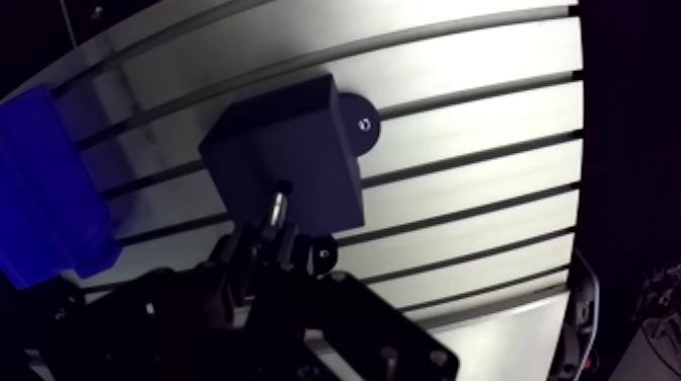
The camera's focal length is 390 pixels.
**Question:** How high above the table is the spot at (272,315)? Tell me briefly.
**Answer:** It's 7 inches up.

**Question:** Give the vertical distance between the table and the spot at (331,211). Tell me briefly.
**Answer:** Its height is 3 inches.

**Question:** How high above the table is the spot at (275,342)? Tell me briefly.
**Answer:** Its height is 8 inches.

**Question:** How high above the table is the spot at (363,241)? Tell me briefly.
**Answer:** It's 0 inches up.

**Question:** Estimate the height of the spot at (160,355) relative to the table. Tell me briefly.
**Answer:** Its height is 8 inches.

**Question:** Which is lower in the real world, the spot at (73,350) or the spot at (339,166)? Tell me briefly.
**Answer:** It's the spot at (339,166).

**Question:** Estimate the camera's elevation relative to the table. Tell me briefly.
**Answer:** It's 10 inches up.

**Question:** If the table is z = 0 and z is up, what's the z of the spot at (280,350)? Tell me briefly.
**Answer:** It's 8 inches up.

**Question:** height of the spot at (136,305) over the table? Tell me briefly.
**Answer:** Its height is 7 inches.

